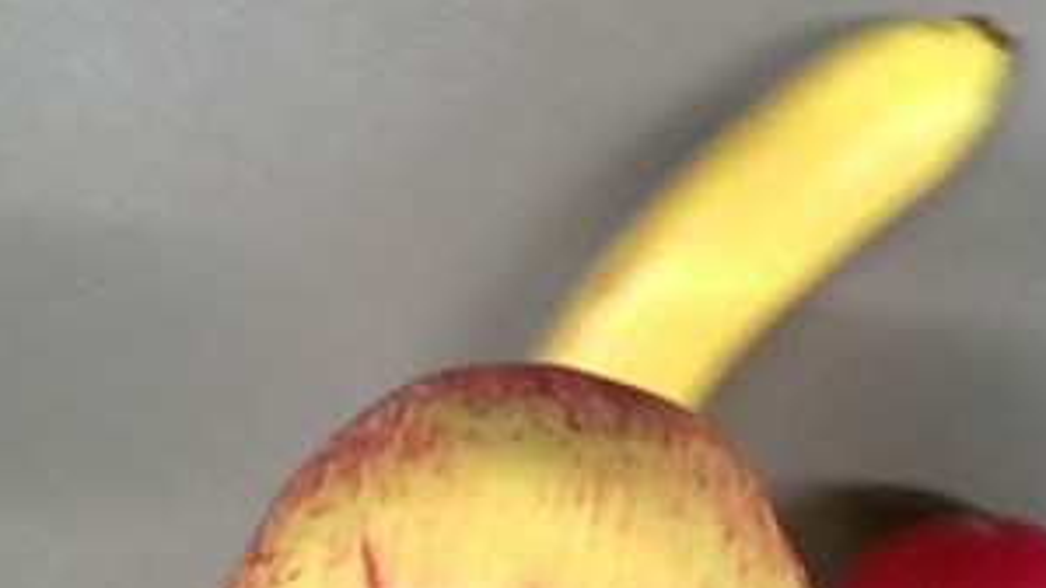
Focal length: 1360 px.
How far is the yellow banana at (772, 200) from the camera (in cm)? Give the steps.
Real size ~ 3.9 cm
Opposite edges: (714, 137), (834, 268)
Size in the image = sqrt((834 - 714)**2 + (268 - 137)**2) = 178 px
Depth = focal length * real size / size in the image = 1360 * 3.9 / 178 = 29.8 cm
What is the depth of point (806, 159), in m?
0.291
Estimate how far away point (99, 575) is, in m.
0.347
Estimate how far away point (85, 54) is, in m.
0.320
